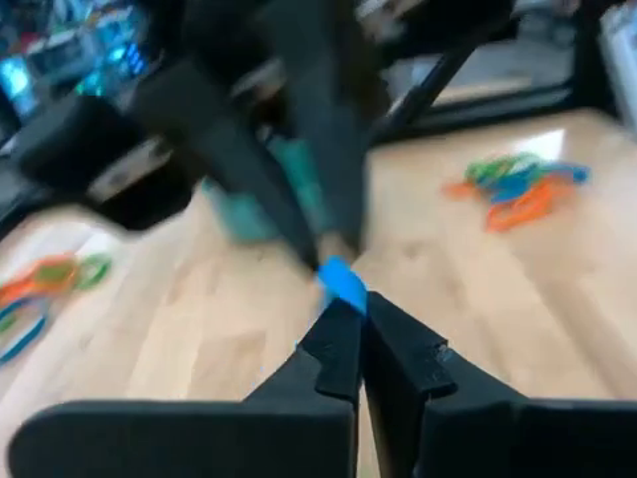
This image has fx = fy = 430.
depth at the surface at <328, 33> = 12.7 cm
the surface at <571, 278> / the surface at <369, 47> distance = 23.1 cm
the surface at <617, 145> depth estimate = 42.4 cm
the surface at <571, 278> or the surface at <487, 243> in front = the surface at <571, 278>
the surface at <369, 47> z-depth = 14.2 cm
